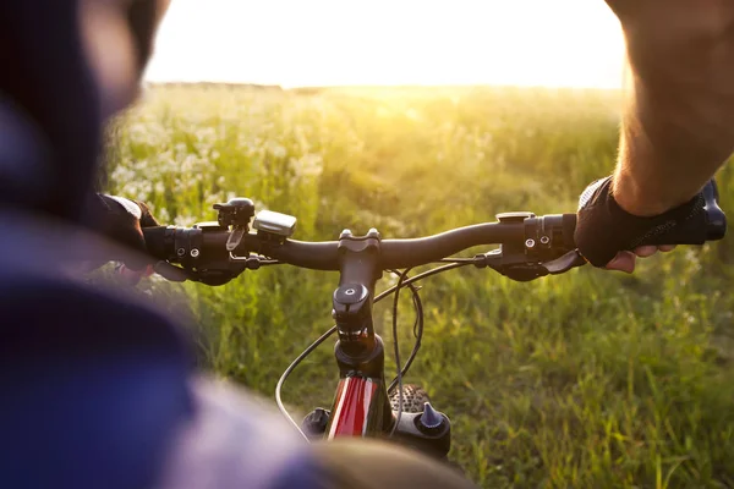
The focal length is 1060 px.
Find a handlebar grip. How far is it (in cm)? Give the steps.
Pixel: (694, 224)
Endpoints: (635, 247), (721, 208)
Size in pixels = √((721 − 635)² + (247 − 208)²) = 94 px
Actual size ≈ 8.5 cm
Depth = focal length × actual size ÷ size in pixels = 1060 × 8.5 ÷ 94 = 95.9 cm
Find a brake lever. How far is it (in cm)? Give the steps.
Pixel: (530, 268)
Endpoints: (476, 265), (585, 263)
Size in pixels = √((585 − 476)² + (265 − 263)²) = 109 px
Actual size ≈ 10.5 cm
Depth = focal length × actual size ÷ size in pixels = 1060 × 10.5 ÷ 109 = 102.1 cm
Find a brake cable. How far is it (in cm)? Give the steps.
Pixel: (334, 329)
Endpoints: (278, 407), (469, 258)
Size in pixels = √((469 − 278)² + (407 − 258)²) = 242 px
Actual size ≈ 23.9 cm
Depth = focal length × actual size ÷ size in pixels = 1060 × 23.9 ÷ 242 = 104.7 cm
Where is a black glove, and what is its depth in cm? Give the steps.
Pixel: (630, 227)
Endpoints: (576, 226), (707, 223)
Size in pixels = √((707 − 576)² + (226 − 223)²) = 131 px
Actual size ≈ 11.7 cm
Depth = focal length × actual size ÷ size in pixels = 1060 × 11.7 ÷ 131 = 94.7 cm
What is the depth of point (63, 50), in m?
0.593
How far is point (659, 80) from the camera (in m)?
0.771
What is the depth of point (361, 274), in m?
0.986
